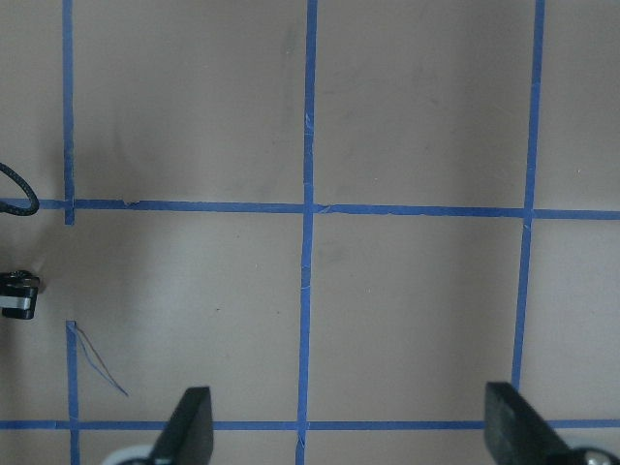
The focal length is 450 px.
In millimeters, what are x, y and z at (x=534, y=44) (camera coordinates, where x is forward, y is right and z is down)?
(470, 233, -198)

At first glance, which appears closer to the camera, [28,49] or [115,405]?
[28,49]

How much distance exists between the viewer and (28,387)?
1.572 feet

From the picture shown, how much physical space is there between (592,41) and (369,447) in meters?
0.501

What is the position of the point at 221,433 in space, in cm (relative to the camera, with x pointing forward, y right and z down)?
(49.5, -10.0, 22.1)

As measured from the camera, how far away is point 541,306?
0.499 meters

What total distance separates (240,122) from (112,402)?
330 millimetres

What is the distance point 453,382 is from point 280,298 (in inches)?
8.48

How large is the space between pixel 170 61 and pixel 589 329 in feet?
1.763

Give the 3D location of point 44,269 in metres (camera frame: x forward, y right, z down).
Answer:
(0.468, -0.279, 0.039)

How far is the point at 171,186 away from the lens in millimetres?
466

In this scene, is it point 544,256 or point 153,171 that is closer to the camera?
point 153,171

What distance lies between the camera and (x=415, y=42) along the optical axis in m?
0.464

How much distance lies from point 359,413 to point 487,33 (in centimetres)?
42.9

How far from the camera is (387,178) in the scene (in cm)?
47.6

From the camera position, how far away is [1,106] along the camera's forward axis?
450mm

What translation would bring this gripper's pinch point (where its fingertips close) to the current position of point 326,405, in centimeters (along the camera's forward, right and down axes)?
(33.8, 0.5, 13.3)

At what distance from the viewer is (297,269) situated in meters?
0.481

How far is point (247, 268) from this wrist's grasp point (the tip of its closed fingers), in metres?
0.329

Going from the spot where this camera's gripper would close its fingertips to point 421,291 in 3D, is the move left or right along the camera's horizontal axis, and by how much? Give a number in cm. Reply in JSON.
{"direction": "right", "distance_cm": 10.8}

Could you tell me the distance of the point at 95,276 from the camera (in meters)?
0.471

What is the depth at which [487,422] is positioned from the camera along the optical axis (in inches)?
5.66

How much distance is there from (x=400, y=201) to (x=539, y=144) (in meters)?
0.160

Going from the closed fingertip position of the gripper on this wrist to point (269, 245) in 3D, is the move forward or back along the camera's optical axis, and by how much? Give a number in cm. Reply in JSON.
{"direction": "forward", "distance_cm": 31.7}

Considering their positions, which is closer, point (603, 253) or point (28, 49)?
point (28, 49)
